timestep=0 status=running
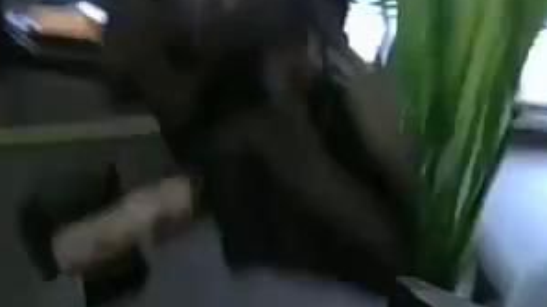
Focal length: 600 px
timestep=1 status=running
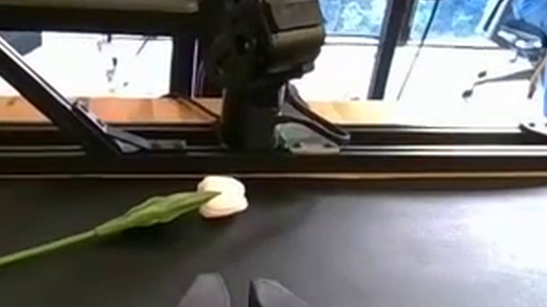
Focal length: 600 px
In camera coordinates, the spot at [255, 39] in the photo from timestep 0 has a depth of 19.2 centimeters.
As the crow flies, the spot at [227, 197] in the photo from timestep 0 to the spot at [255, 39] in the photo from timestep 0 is 5.2 centimeters.
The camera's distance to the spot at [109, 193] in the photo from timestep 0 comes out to 16.7 centimeters.
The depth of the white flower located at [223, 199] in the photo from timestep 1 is 48.6 centimeters.
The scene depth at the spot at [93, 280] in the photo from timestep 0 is 16.7 centimeters.
